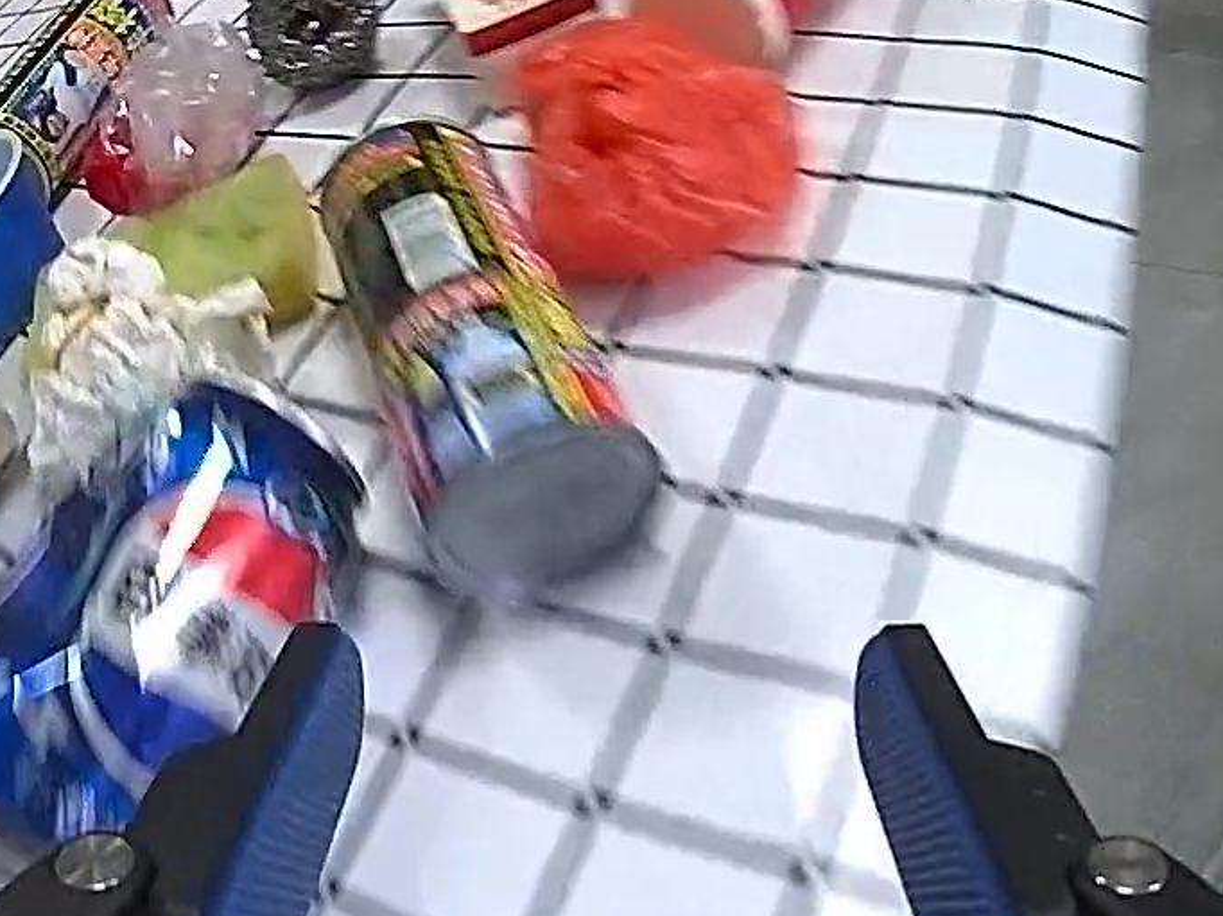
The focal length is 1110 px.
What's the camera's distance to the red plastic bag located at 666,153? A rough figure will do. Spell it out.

Twenty-eight centimetres.

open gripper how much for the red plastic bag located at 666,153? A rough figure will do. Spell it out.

Seven centimetres.

